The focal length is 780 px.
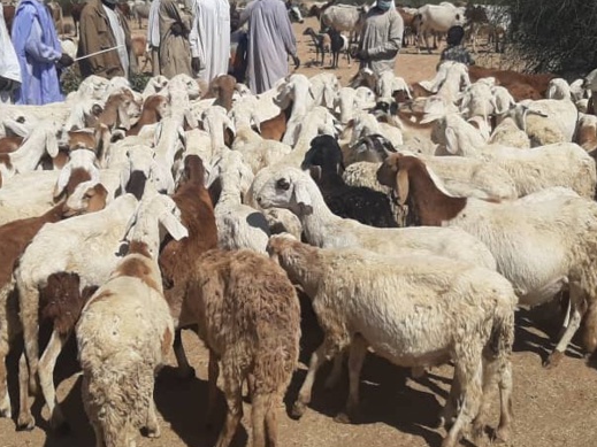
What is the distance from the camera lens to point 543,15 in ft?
48.6

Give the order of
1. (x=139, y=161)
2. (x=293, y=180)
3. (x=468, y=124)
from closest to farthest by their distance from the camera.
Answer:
(x=293, y=180)
(x=139, y=161)
(x=468, y=124)

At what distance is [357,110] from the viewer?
31.4 feet

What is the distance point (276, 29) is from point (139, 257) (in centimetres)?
801

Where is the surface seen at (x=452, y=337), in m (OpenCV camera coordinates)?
(0.87, 0.64, 4.43)

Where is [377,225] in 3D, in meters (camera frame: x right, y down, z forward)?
(0.64, 0.02, 6.35)

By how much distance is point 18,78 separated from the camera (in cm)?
975

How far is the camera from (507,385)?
4733 mm

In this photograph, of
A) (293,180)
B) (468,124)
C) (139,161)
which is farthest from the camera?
(468,124)

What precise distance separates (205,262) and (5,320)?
4.47 feet

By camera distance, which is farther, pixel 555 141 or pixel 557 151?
pixel 555 141

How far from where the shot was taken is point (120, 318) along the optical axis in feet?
13.3

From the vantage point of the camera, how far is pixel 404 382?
558cm

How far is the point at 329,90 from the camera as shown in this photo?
33.8ft

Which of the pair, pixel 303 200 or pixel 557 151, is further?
pixel 557 151

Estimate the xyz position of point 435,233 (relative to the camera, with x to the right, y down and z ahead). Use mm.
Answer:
(925, 70, 5289)

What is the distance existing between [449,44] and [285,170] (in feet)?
35.5

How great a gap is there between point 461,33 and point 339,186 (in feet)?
32.7

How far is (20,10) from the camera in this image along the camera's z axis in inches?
398

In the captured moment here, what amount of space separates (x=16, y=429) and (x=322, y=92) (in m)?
6.61

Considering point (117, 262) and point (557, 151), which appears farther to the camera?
point (557, 151)

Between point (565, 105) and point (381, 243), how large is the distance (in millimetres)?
5820

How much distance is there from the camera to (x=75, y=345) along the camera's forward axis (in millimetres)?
5934
